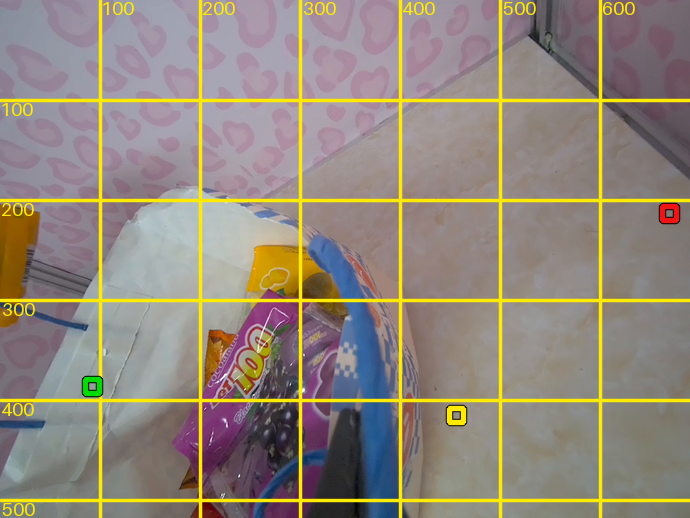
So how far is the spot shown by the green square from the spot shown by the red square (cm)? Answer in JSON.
{"result_cm": 58.4}
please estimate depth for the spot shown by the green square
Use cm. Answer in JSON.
{"result_cm": 26.8}
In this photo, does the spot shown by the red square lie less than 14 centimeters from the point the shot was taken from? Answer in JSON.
{"result": false}
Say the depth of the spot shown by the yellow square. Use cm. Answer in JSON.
{"result_cm": 30.7}
